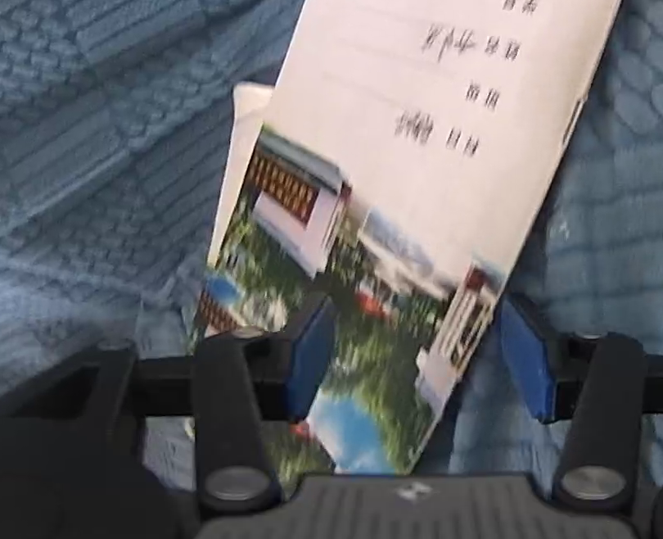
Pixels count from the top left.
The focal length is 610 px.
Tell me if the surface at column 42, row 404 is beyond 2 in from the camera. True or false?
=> true
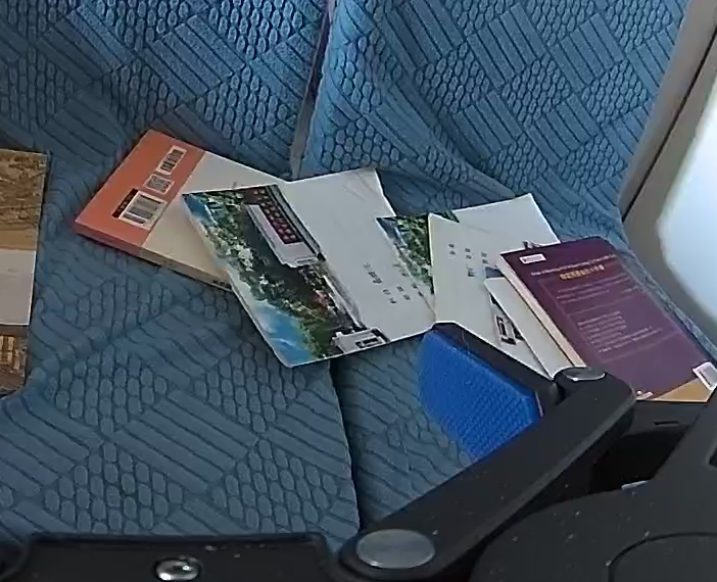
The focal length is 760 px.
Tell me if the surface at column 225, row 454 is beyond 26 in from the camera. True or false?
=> false
